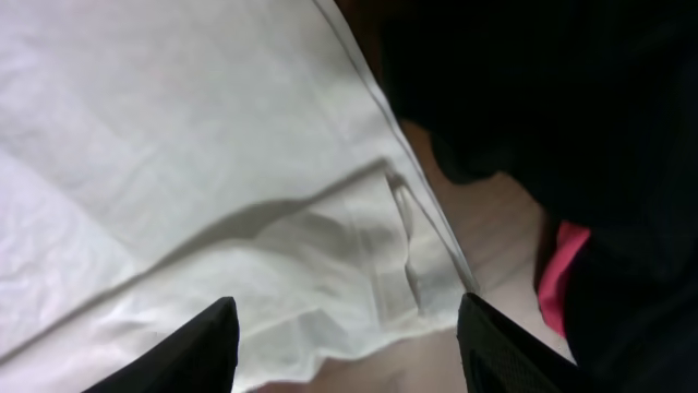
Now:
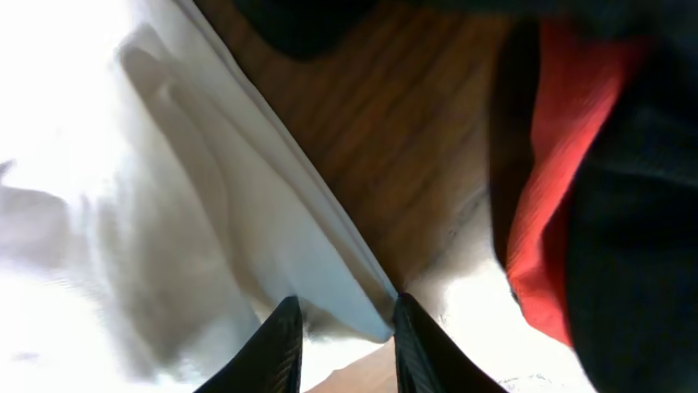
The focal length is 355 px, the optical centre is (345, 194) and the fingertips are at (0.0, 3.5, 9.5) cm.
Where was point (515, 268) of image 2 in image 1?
[542, 295]
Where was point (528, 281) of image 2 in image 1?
[547, 302]
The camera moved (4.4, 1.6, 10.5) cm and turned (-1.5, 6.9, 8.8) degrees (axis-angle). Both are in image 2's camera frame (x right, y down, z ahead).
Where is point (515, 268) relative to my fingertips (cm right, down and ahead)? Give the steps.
In image 1: (542, 295)
Lens distortion: small, but the parallax is too slight for a reliable depth
Depth by eye ≈ 8.4 cm
Right of the camera = (x - centre x) × depth / focal length = (515 - 345) × 8.4 / 355 = 4.0 cm
Down from the camera = (y - centre y) × depth / focal length = (268 - 194) × 8.4 / 355 = 1.8 cm
Offset = (right, down, depth) - fingertips = (4.0, 1.8, 8.4) - (0.0, 3.5, 9.5) = (4.0, -1.7, -1.1) cm
Between the fingers? no
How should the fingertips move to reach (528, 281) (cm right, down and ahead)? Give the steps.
In image 1: (547, 302)
Lens distortion: small, but the parallax is too slight for a reliable depth
Depth by eye ≈ 8.4 cm
Right of the camera = (x - centre x) × depth / focal length = (528 - 345) × 8.4 / 355 = 4.3 cm
Down from the camera = (y - centre y) × depth / focal length = (281 - 194) × 8.4 / 355 = 2.1 cm
Offset = (right, down, depth) - fingertips = (4.3, 2.1, 8.4) - (0.0, 3.5, 9.5) = (4.3, -1.4, -1.1) cm
Between the fingers? maybe
